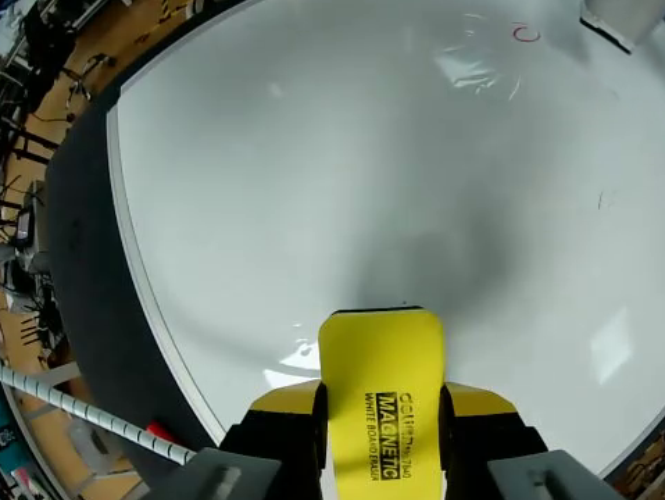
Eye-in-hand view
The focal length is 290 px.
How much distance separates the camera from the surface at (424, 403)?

98 millimeters

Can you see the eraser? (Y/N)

Y

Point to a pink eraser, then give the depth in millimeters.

not in this picture

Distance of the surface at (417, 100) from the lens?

172 millimeters

